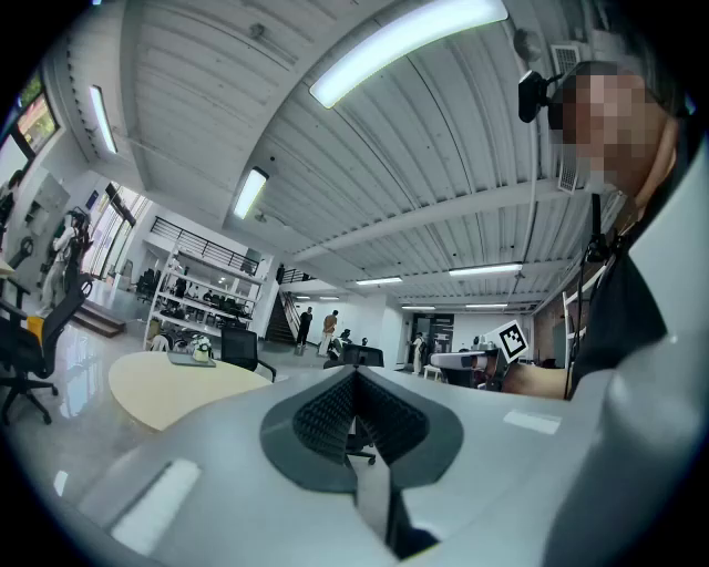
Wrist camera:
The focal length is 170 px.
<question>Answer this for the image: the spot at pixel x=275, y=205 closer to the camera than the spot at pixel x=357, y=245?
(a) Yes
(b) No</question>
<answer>(a) Yes</answer>
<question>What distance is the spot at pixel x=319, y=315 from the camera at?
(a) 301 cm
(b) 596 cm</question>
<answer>(b) 596 cm</answer>
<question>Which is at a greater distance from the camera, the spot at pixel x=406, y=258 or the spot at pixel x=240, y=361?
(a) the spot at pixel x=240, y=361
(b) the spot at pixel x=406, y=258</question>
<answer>(b) the spot at pixel x=406, y=258</answer>
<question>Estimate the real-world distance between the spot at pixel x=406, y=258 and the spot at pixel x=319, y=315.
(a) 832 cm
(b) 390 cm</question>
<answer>(b) 390 cm</answer>
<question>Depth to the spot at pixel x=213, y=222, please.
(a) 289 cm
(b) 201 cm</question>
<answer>(a) 289 cm</answer>
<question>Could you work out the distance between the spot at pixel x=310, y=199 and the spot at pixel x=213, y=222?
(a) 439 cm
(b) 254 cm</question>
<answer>(b) 254 cm</answer>
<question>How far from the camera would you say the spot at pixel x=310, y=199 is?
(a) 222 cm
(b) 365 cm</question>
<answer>(a) 222 cm</answer>
